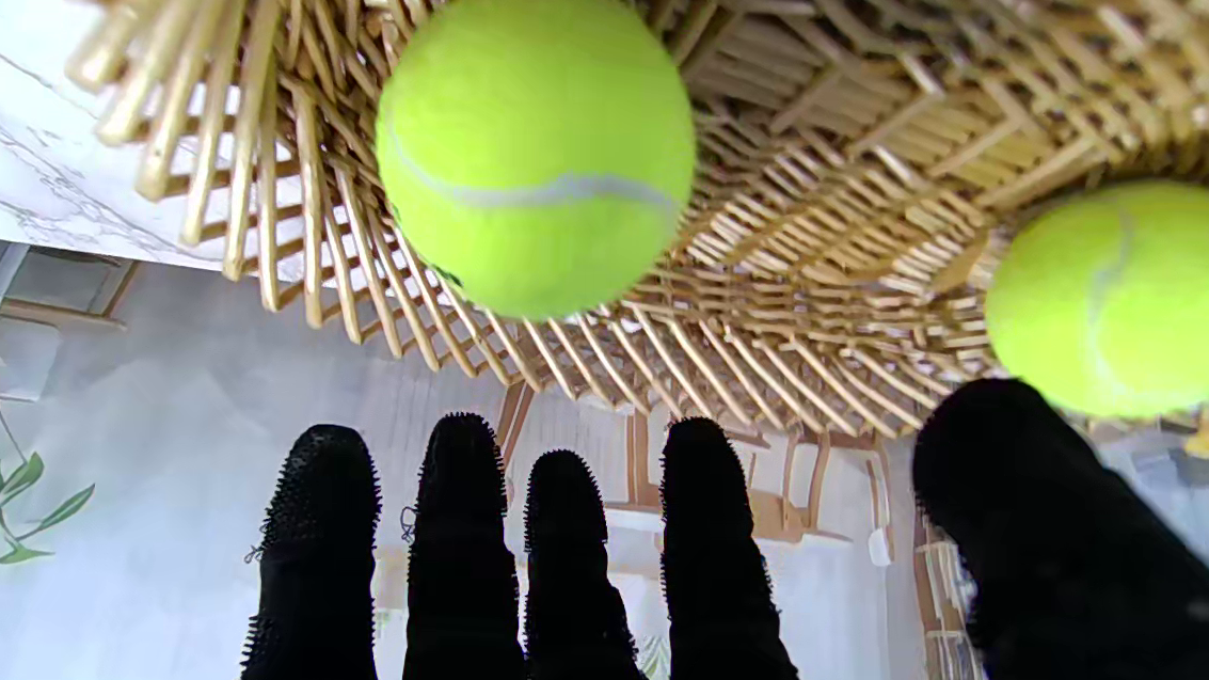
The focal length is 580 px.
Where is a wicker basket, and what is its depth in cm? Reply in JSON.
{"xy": [908, 116], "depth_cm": 14.7}
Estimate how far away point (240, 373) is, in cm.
50.3
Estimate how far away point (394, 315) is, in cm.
18.6
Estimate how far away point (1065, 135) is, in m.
0.151
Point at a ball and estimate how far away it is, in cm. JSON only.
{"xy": [1135, 295], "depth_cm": 14.1}
